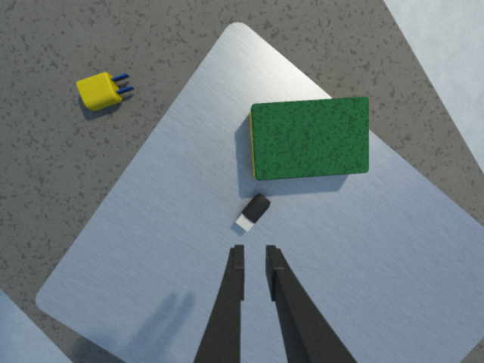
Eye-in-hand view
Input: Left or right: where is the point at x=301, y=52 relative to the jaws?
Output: right
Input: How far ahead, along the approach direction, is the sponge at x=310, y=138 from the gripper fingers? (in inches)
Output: 3.6 in
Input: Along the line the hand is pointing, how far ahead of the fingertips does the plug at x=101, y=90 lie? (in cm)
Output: 9.7 cm
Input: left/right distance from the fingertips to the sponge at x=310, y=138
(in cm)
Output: 5.9 cm right
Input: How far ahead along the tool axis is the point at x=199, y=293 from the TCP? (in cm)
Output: 12.1 cm
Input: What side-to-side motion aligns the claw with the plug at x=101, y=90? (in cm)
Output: 14.5 cm left
